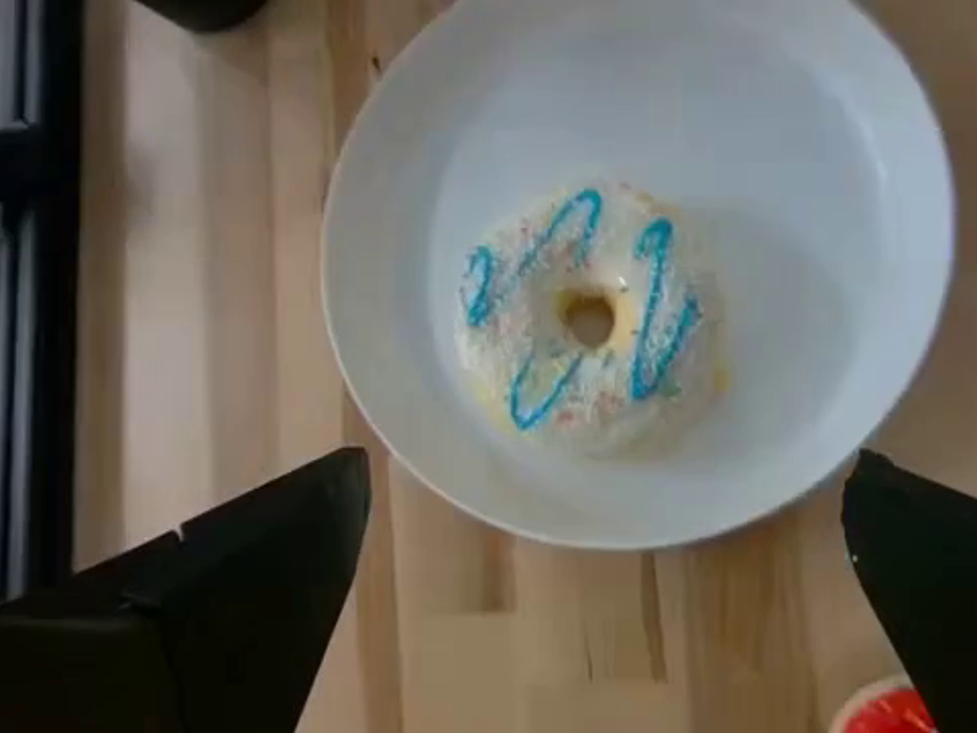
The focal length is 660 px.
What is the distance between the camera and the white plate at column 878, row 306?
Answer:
Roughly 184 millimetres
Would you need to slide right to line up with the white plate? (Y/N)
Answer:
Y
